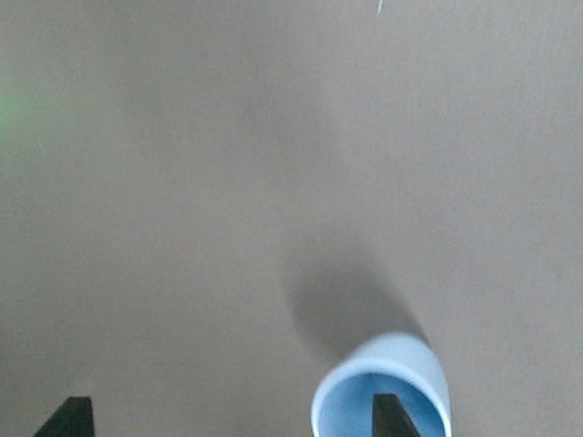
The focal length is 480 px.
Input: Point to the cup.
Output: (358, 419)
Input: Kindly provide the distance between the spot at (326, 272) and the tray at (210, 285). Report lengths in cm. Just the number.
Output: not in the image
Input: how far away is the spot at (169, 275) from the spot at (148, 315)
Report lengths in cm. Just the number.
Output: 4.9
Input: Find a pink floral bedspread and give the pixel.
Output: pink floral bedspread not visible
